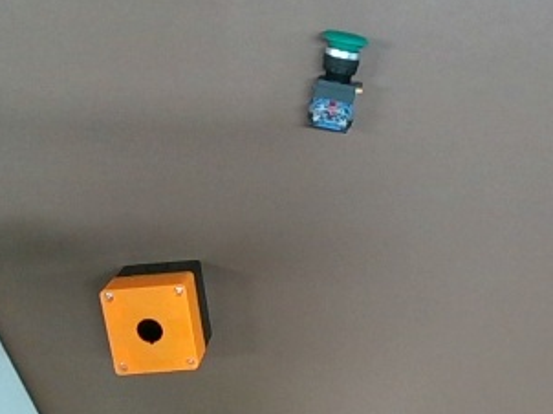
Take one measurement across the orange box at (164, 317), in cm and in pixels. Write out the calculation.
Actual span ≈ 8.1 cm
Edges: (107, 326), (205, 311)
Span in the image = sqrt((205 - 107)^2 + (326 - 311)^2) = 99 px
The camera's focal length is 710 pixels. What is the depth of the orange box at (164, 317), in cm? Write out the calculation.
Distance = focal length * actual span / span in the image = 710 * 8.1 / 99 = 58.1 cm
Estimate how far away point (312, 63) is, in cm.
59.2
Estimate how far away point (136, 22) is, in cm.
58.1
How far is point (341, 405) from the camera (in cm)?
68.6
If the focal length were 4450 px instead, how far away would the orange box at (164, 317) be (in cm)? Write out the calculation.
Distance = focal length * actual span / span in the image = 4450 * 8.1 / 99 = 364.1 cm
